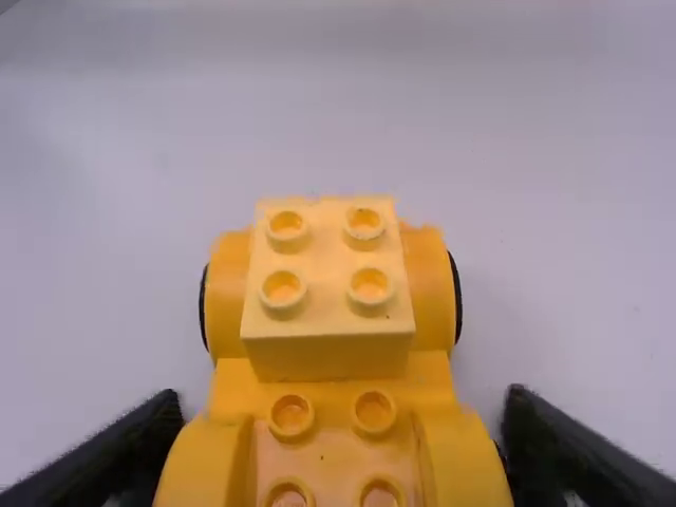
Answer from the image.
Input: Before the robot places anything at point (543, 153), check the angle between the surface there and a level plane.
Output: 0°.
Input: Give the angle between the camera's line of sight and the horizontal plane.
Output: 49°.
